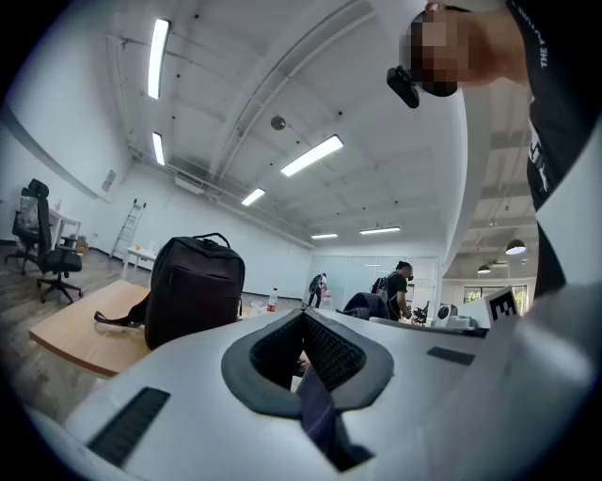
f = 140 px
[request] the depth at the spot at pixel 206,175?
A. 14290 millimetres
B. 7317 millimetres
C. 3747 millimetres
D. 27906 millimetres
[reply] C
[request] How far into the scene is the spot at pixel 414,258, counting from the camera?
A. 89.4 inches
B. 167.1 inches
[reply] B
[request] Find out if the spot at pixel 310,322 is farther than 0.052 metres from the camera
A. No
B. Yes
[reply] B
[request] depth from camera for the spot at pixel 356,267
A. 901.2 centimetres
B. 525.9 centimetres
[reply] B
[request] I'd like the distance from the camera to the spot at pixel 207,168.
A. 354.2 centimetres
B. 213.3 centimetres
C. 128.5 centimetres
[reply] A
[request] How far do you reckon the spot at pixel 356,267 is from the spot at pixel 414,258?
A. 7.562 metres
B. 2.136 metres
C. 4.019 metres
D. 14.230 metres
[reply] B
